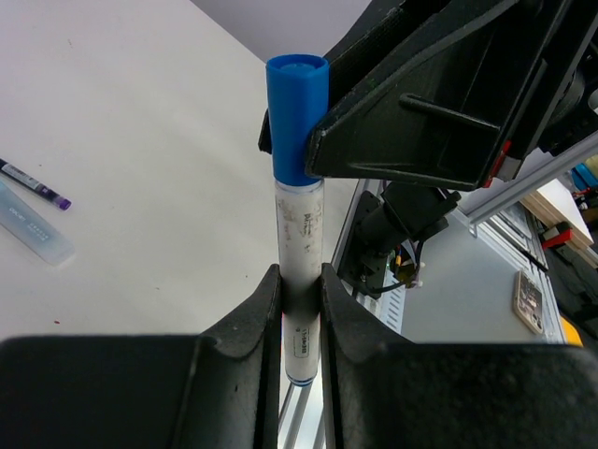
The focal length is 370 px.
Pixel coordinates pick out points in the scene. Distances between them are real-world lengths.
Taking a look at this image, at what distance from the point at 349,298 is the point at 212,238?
32.2 cm

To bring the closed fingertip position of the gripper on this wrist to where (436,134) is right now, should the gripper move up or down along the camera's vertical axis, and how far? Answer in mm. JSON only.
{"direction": "up", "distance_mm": 51}

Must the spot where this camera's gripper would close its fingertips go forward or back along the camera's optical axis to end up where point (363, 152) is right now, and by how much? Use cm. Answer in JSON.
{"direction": "back", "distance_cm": 4.4}

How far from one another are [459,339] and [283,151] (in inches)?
22.27

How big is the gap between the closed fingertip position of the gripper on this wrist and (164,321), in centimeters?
22.9

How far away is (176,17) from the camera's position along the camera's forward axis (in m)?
0.599

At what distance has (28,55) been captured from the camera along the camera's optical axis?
0.394m

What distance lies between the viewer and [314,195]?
0.105 meters

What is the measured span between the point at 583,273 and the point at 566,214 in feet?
11.231

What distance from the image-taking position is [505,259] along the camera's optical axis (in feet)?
2.673

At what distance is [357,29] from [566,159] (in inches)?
29.42

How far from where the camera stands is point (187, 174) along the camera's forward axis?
0.435 metres

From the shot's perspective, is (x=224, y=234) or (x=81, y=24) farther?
(x=81, y=24)

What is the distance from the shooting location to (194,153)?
1.509 feet

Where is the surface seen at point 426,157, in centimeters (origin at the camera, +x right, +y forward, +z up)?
(4.4, 13.2, 2.5)

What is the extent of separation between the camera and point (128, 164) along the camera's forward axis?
0.394 m

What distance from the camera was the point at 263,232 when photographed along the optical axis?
45.5 centimetres

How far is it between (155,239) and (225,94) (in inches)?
11.48

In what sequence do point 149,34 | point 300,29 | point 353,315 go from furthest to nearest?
point 300,29, point 149,34, point 353,315

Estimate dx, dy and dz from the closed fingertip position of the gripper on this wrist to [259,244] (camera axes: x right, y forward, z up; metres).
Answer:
(-0.053, 0.293, -0.003)

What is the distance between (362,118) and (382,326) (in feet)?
0.176

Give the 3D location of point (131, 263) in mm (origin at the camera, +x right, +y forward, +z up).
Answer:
(-161, 340, -34)

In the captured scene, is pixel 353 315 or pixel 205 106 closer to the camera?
pixel 353 315

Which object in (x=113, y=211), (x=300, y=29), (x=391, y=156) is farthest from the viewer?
(x=300, y=29)

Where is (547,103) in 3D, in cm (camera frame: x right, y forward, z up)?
(9.0, 13.4, 4.5)

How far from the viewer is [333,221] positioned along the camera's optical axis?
54.8 centimetres

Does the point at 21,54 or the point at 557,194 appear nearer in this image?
the point at 21,54
